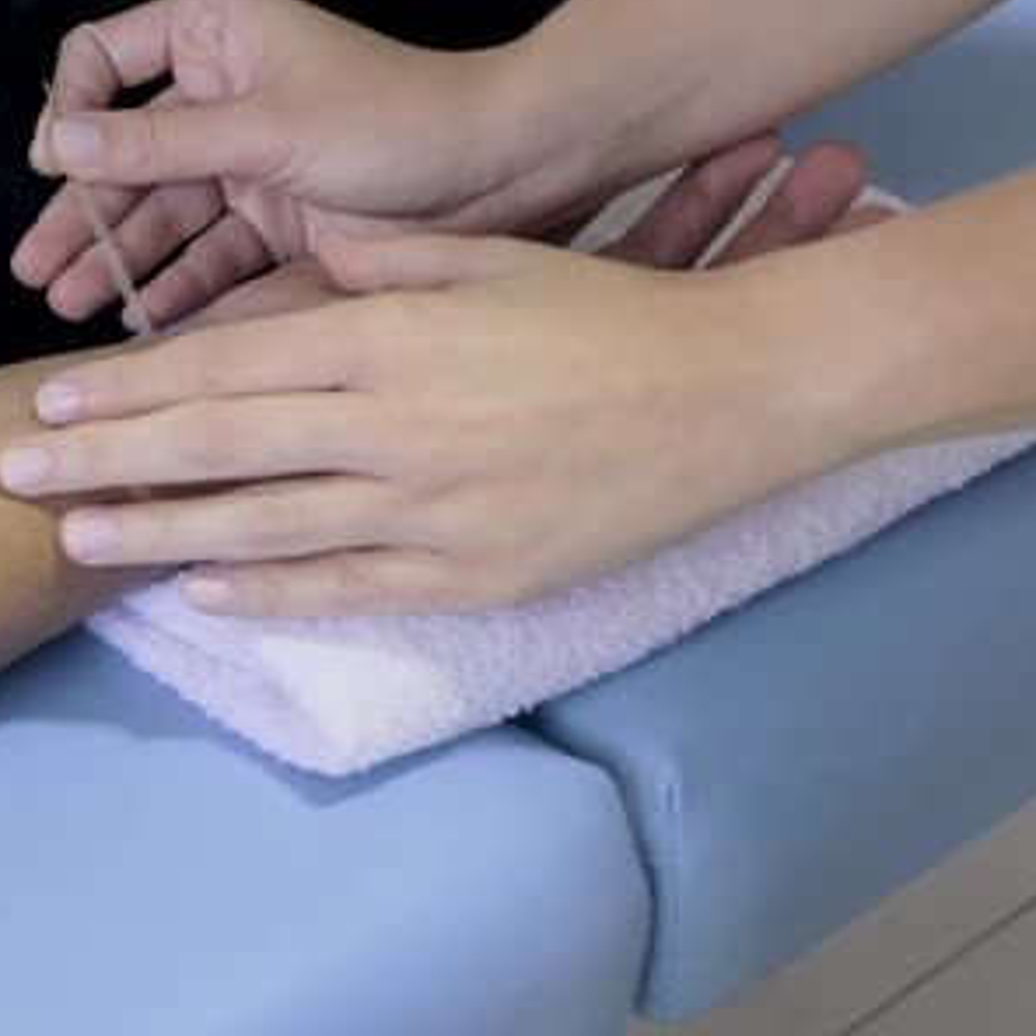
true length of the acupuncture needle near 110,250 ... 6.4 centimetres
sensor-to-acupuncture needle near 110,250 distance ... 70.0 centimetres
